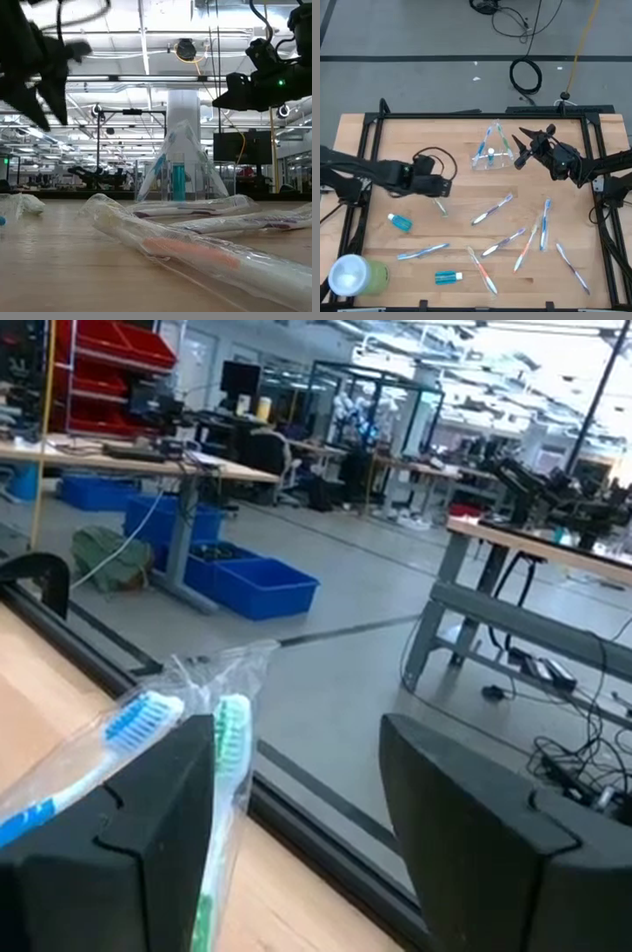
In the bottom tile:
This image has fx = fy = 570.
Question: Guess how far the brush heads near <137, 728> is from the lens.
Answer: ~19.8 centimeters

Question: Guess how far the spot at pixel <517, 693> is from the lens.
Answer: ~303.2 centimeters

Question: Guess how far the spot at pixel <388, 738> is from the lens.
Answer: ~10.4 centimeters

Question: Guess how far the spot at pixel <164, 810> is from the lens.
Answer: ~6.5 centimeters

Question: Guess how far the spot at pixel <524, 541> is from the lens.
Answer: ~232.4 centimeters

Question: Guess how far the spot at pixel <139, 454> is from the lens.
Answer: ~247.2 centimeters

